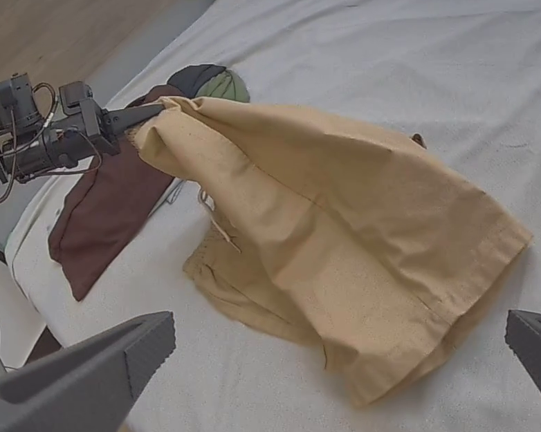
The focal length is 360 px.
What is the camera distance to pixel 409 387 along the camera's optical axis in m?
0.292

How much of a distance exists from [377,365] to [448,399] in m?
0.075

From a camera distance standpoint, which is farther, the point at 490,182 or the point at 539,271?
the point at 490,182

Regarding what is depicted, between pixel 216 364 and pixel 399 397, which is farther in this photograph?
pixel 216 364

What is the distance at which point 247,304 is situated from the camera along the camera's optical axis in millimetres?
420

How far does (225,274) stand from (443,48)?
1.526ft

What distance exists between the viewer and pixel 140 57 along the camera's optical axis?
1101 millimetres

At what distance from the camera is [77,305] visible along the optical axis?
23.19 inches

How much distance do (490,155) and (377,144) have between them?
149 millimetres

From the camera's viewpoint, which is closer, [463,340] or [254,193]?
[463,340]

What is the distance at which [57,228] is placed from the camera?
2.226ft

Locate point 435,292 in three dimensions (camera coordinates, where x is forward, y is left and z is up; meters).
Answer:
(0.285, -0.136, -0.069)

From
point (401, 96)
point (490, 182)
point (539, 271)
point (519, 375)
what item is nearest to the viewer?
point (519, 375)

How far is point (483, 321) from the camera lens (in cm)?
28.1

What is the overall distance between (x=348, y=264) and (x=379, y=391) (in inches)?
4.80

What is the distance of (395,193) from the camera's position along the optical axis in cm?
31.6

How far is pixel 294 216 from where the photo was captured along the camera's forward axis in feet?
1.281

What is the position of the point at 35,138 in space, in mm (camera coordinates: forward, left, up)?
(397, 286, 80)

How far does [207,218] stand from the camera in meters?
0.540

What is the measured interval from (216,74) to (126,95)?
0.388m

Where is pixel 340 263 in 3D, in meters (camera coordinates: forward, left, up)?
(0.348, -0.067, -0.047)

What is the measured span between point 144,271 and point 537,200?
1.724 ft

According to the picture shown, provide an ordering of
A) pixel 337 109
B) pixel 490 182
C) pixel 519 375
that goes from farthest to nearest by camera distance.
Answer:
pixel 337 109 > pixel 490 182 > pixel 519 375
